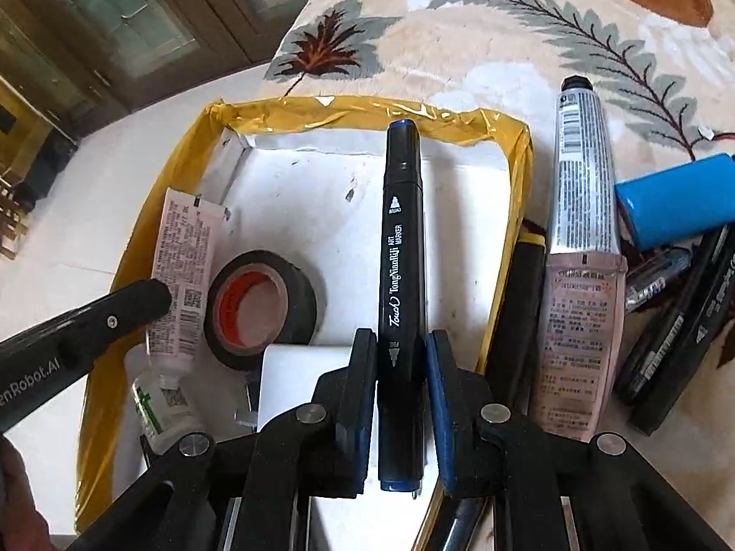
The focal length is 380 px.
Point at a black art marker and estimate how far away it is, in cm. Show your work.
Location: (402, 243)
Edge pixels: (379, 306), (426, 306)
Apparent span = 426 - 379 = 47 px
Real span ≈ 1.6 cm
Depth = focal length · real span / apparent span = 380 · 1.6 / 47 = 12.9 cm
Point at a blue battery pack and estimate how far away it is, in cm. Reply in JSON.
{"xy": [685, 200], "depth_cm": 13.1}
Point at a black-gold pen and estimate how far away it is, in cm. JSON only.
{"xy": [518, 318], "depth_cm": 14.3}
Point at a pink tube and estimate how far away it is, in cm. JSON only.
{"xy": [184, 262], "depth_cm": 17.9}
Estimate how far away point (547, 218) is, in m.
0.166
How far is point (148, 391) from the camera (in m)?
0.153
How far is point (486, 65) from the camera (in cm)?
21.0
